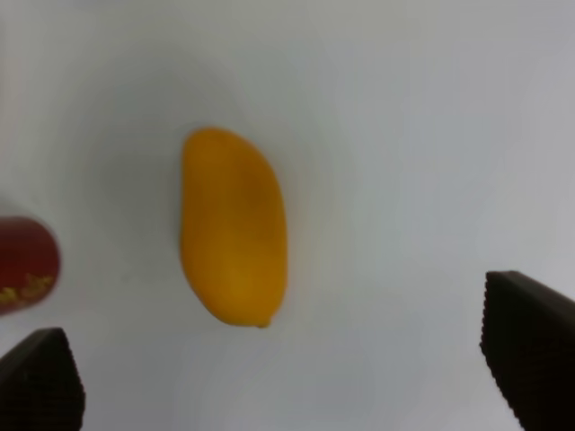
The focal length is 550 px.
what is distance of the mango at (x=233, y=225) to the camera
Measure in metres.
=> About 0.318 metres from the camera.
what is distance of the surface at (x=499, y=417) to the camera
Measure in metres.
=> About 0.318 metres from the camera.
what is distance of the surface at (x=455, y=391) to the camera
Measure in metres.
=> About 0.322 metres from the camera.
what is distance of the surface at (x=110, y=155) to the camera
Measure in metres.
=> About 0.377 metres from the camera.
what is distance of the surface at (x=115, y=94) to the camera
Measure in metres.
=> About 0.380 metres from the camera.
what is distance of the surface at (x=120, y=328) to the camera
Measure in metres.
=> About 0.368 metres from the camera.
